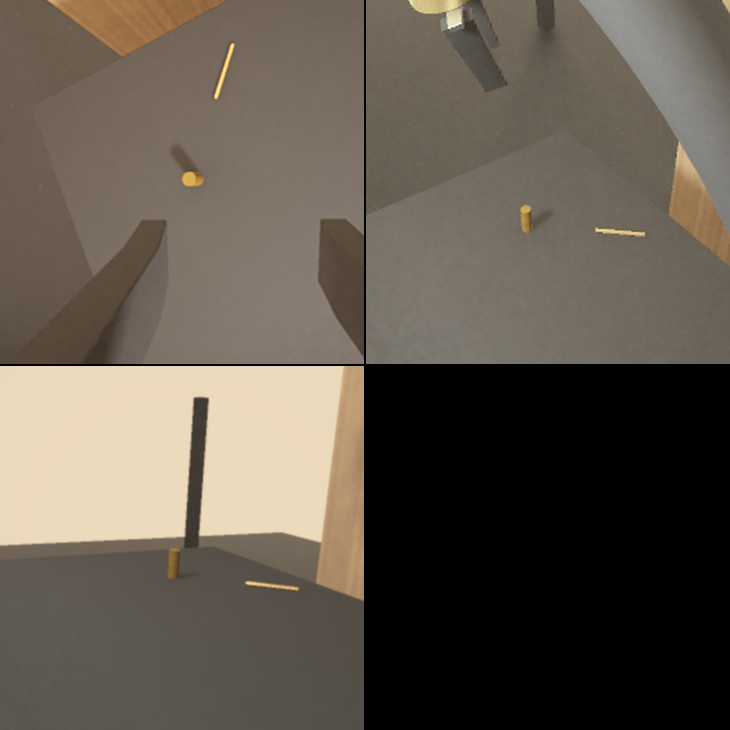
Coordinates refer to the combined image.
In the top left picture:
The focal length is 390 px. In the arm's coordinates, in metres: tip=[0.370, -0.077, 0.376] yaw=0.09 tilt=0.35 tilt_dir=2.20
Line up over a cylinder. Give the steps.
Cylinder: at (192, 179)
Spot straight below the gripper: (274, 201)
Offset right in the image ≈ -0.091 m
Offset up in the image ≈ 0.026 m
Image right, in the arm's axes = (cos(yaw), sin(yaw)) = (cos(0.09), sin(0.09)) = (0.996, 0.090)
Image up, in the arm's axes = (-sin(yaw), cos(yaw)) = (-0.090, 0.996)
Move = offset right · image right + offset up · image up = -0.091 · (0.996, 0.090) + 0.026 · (-0.090, 0.996) = (-0.093, 0.018) m
Target = tip + move = (0.370, -0.077) + (-0.093, 0.018) = (0.277, -0.059) m
Length of the move = √((-0.093)² + 0.018²) = 0.095 m
Lined up before the move (within 0.02 m)? 0.095 ≥ 0.02, so no
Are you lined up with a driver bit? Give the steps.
Driver bit: at (224, 71)
Spot straight below the gripper: (274, 201)
Offset right in the image ≈ -0.059 m
Offset up in the image ≈ 0.161 m
Image right, in the arm's axes = (cos(yaw), sin(yaw)) = (cos(0.09), sin(0.09)) = (0.996, 0.090)
Image up, in the arm's axes = (-sin(yaw), cos(yaw)) = (-0.090, 0.996)
Move = offset right · image right + offset up · image up = -0.059 · (0.996, 0.090) + 0.161 · (-0.090, 0.996) = (-0.073, 0.155) m
Target = tip + move = (0.370, -0.077) + (-0.073, 0.155) = (0.297, 0.078) m
Length of the move = √((-0.073)² + 0.155²) = 0.171 m
Lined up (within 0.02 m)? 0.171 ≥ 0.02, so no
